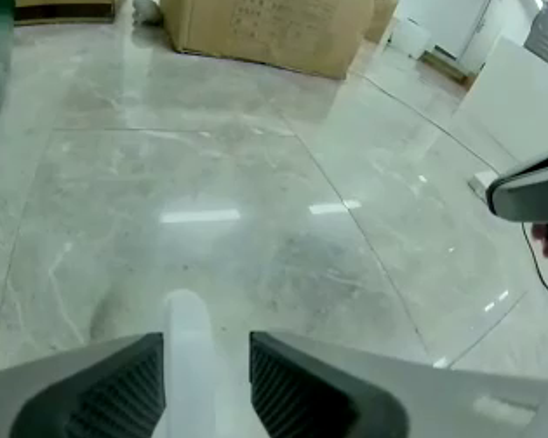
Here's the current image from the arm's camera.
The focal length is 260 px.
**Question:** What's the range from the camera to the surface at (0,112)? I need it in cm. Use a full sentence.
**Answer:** From where the picture was taken, the surface at (0,112) is about 24.7 centimeters away.

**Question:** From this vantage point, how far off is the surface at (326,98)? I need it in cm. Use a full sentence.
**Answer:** From where the picture was taken, the surface at (326,98) is about 65.7 centimeters away.

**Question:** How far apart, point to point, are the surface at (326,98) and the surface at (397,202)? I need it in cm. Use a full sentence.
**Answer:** The 3D distance between the surface at (326,98) and the surface at (397,202) comes to 36.4 centimeters.

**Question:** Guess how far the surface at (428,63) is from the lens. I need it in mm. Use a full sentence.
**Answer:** From the viewpoint of this photo, the surface at (428,63) is 3889 millimeters away.

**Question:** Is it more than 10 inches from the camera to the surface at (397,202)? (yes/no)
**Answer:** yes

